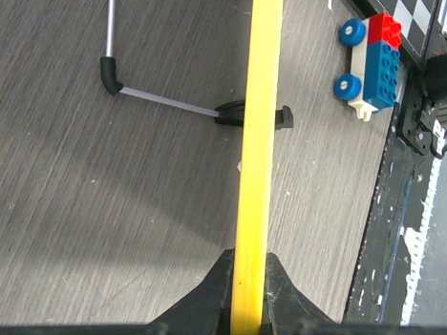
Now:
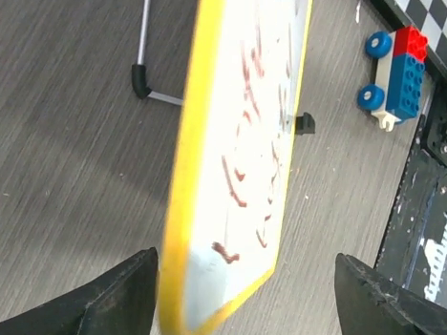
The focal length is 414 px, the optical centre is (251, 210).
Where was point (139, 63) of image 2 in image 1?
[108, 55]
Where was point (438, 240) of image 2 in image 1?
[417, 228]
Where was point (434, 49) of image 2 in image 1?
[405, 35]
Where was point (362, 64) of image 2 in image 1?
[337, 52]
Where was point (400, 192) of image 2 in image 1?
[379, 182]
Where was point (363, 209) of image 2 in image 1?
[344, 202]
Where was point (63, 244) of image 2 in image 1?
[33, 262]
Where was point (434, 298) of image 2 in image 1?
[415, 286]
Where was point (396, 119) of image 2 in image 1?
[374, 109]
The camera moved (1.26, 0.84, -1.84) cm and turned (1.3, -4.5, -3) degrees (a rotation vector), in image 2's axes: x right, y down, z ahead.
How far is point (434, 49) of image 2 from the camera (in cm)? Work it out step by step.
Match in image 1: (405, 35)
Lens distortion: small
Without the rotation = (405, 35) rotated by (-1.3, 4.5, 3) degrees = (451, 50)
Parallax in x = 451 − 434 = 17 px
Pixels from centre = 451 − 251 = 200 px
Depth = (focal length × move right − pixels from centre × move ahead) / parallax = (414 × 1.26 − 200 × (-1.84)) / 17 = (521.64 − (-368)) / 17 = 889.64 / 17 = 52.3 cm
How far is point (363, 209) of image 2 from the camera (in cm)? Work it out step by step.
Match in image 1: (344, 202)
Lens distortion: small
Without the rotation = (344, 202) rotated by (-1.3, 4.5, 3) degrees = (379, 217)
Parallax in x = 379 − 363 = 16 px
Pixels from centre = 379 − 251 = 128 px
Depth = (focal length × move right − pixels from centre × move ahead) / parallax = (414 × 1.26 − 128 × (-1.84)) / 16 = (521.64 − (-235.52)) / 16 = 757.16 / 16 = 47.3 cm
